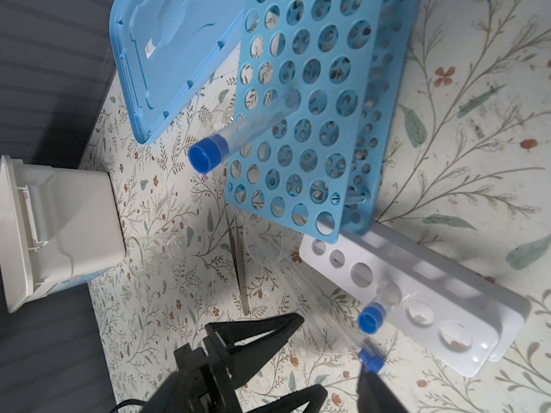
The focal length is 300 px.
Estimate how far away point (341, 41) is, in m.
0.201
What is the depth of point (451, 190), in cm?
21.8
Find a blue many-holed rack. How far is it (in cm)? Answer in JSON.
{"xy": [331, 12], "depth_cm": 20.4}
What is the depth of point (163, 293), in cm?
53.7
